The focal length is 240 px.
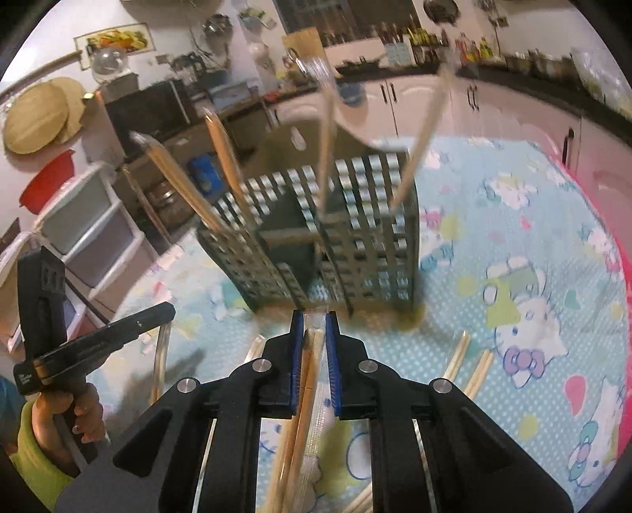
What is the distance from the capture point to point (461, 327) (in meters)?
0.170

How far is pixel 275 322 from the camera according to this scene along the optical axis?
0.780ft

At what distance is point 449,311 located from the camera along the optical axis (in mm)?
185

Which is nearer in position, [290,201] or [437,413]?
[437,413]

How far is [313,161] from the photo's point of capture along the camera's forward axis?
0.655 ft

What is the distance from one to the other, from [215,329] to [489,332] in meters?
0.278

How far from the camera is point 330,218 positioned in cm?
15.0

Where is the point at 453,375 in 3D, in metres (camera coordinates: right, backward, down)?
(0.105, -0.145, 0.087)

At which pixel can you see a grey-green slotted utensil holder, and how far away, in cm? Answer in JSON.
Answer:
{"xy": [328, 233], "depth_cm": 15.8}

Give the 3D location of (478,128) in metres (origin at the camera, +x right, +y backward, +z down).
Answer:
(0.797, -0.850, -0.638)

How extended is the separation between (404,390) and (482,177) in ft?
1.295

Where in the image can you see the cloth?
(553,244)

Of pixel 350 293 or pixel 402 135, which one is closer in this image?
pixel 350 293

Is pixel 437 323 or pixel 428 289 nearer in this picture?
pixel 437 323

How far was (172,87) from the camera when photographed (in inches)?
30.04

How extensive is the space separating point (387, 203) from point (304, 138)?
9.2 centimetres

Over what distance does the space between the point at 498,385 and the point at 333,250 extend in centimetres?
16.5

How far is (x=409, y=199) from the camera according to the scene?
130 millimetres

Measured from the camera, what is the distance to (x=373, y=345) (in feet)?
0.623
